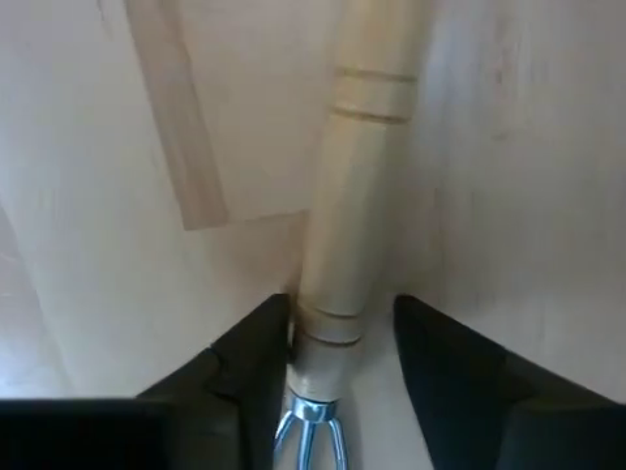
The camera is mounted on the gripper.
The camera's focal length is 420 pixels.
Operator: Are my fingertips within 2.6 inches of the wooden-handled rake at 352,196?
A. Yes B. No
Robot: A
